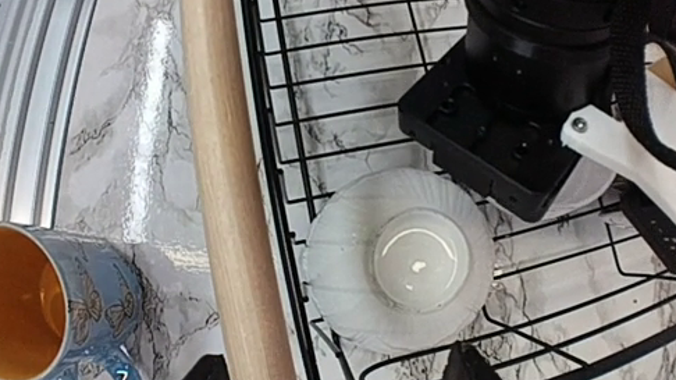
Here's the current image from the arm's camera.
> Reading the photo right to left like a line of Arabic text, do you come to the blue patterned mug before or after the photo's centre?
after
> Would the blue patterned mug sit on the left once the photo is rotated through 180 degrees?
no
